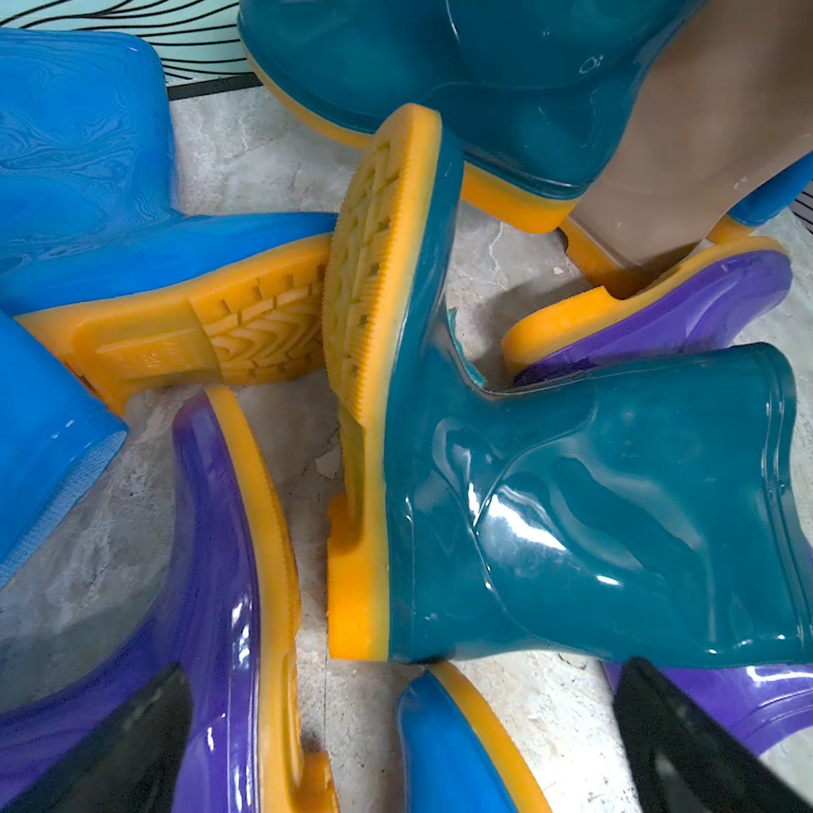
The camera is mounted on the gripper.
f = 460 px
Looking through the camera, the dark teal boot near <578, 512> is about 0.23m away.
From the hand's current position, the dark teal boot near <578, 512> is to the right.
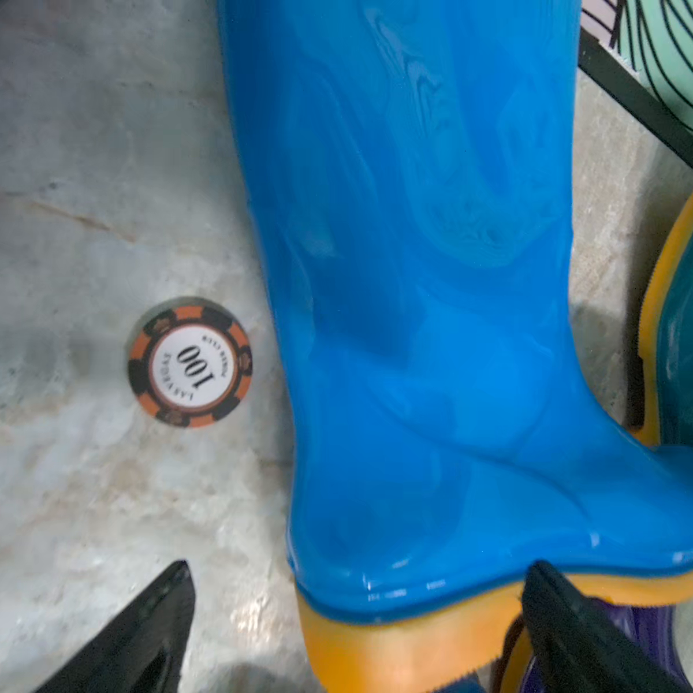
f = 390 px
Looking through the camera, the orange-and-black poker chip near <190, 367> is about 0.14m away.
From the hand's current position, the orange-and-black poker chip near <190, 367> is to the left.
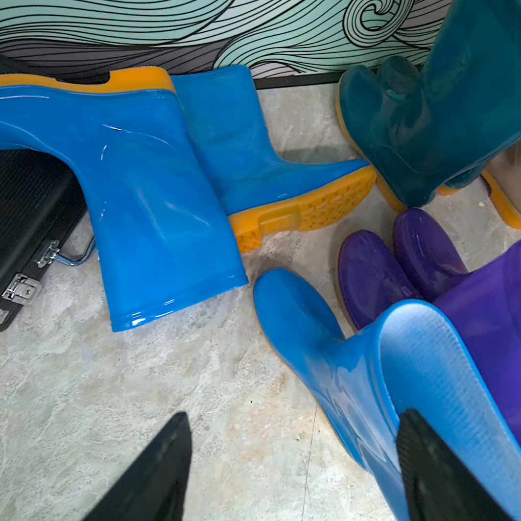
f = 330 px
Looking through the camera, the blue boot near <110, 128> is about 0.38m away.
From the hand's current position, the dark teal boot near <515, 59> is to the right.
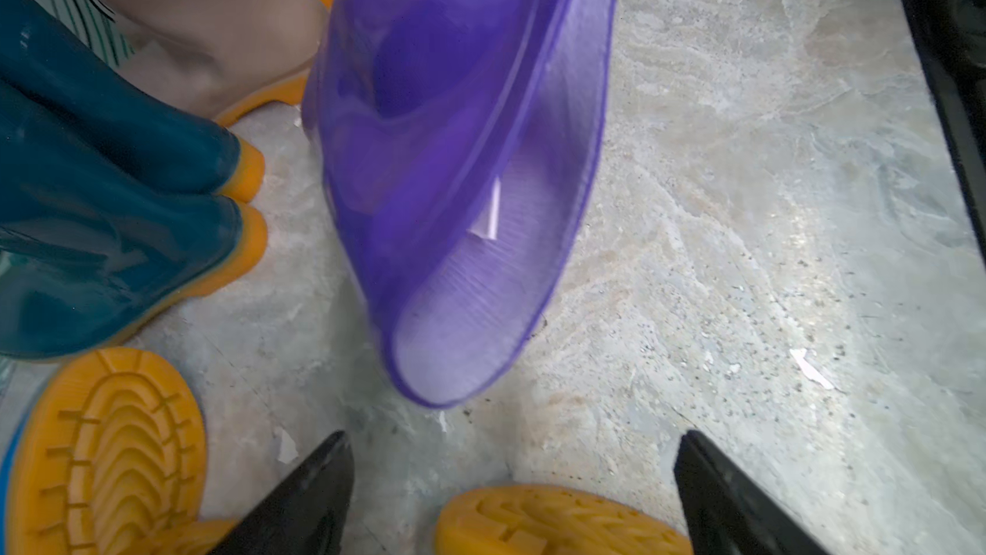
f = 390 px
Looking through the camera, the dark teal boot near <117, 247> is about 0.24m away.
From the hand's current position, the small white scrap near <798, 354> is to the right.
